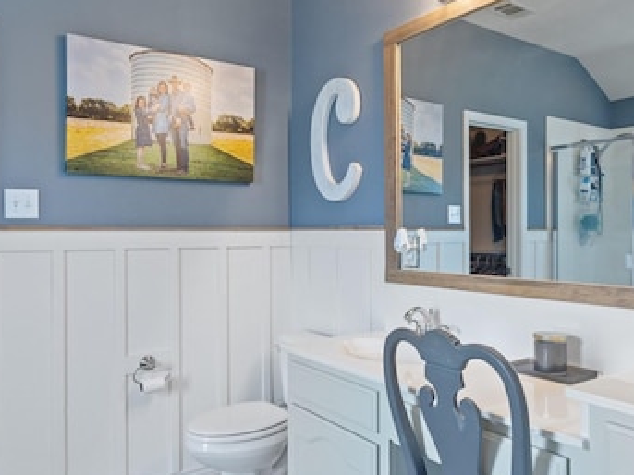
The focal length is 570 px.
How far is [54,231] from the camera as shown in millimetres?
2416

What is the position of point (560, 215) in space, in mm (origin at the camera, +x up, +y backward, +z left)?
(72, -1770, -769)

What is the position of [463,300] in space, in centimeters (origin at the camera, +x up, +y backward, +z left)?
(-23, -210, -54)

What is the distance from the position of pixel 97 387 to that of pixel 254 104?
1534mm

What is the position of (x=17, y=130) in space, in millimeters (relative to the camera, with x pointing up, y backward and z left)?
(444, -2348, 1228)

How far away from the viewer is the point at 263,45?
117 inches

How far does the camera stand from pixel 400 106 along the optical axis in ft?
7.61

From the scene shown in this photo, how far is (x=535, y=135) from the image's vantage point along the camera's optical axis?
1852 mm

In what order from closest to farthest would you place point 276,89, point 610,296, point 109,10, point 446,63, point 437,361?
1. point 437,361
2. point 610,296
3. point 446,63
4. point 109,10
5. point 276,89

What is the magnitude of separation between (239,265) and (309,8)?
54.1 inches

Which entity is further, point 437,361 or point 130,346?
point 130,346

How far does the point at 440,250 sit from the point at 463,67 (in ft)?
2.28

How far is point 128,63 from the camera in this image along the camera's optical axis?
254 cm

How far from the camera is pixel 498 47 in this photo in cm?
196

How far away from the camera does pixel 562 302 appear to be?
1.74 meters

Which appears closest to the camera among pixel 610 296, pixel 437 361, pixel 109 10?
pixel 437 361

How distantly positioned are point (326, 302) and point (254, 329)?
43 cm

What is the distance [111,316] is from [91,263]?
25cm

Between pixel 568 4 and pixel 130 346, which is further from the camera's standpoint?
pixel 130 346

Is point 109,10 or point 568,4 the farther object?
point 109,10

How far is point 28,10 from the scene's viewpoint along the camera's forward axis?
2352 mm

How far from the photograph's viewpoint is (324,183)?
2.71m

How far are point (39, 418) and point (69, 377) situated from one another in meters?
0.19
